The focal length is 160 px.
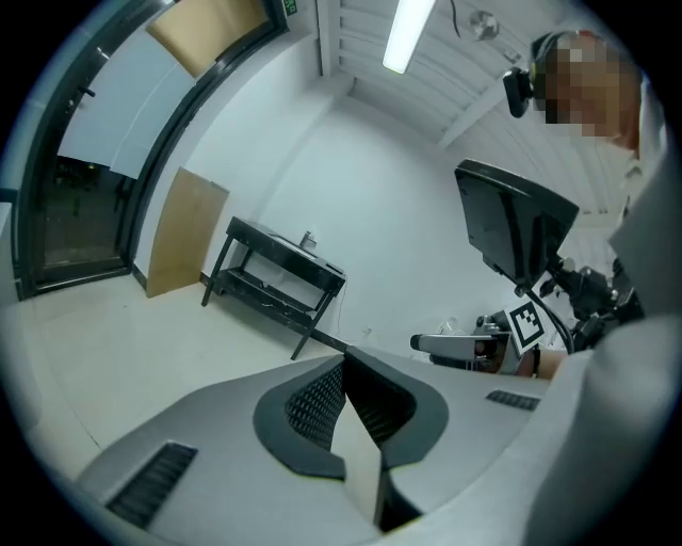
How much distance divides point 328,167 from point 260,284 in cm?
132.7

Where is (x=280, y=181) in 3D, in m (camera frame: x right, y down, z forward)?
(-0.623, -0.903, 1.449)

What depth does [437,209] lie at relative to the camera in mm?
1531

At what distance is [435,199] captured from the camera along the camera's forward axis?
1516 millimetres

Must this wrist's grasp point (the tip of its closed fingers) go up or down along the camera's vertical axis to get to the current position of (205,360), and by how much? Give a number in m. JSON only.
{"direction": "down", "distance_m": 0.507}

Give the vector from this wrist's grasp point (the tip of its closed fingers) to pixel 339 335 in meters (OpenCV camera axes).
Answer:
(-0.043, 0.661, 1.603)

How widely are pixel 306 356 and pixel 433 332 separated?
4.726 ft

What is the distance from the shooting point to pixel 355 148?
1.432 m

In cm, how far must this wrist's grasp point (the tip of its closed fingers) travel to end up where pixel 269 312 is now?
121.5

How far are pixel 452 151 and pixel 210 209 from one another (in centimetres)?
261.8

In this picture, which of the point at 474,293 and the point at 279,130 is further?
the point at 474,293

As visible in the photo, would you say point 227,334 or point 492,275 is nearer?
point 227,334

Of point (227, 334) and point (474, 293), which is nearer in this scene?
point (227, 334)

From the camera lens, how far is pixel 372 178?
1.482 m

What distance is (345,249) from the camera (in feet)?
5.184

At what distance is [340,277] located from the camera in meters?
1.118

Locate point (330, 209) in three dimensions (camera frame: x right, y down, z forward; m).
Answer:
(-0.114, -0.606, 1.522)

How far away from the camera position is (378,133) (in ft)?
4.617

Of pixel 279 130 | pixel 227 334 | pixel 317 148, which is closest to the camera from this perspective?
pixel 227 334

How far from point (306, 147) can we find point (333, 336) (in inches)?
80.87

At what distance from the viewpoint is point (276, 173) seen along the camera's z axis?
129.8 centimetres

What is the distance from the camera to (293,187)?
58.14 inches

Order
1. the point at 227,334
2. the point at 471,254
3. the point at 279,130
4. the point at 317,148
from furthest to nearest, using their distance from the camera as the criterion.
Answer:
the point at 471,254
the point at 317,148
the point at 279,130
the point at 227,334

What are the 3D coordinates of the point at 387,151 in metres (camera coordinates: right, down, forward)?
(0.472, -1.257, 1.440)

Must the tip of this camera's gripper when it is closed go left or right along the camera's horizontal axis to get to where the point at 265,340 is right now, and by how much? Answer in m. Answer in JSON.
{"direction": "left", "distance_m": 0.676}

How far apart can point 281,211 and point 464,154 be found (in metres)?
2.263

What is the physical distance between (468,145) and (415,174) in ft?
2.765
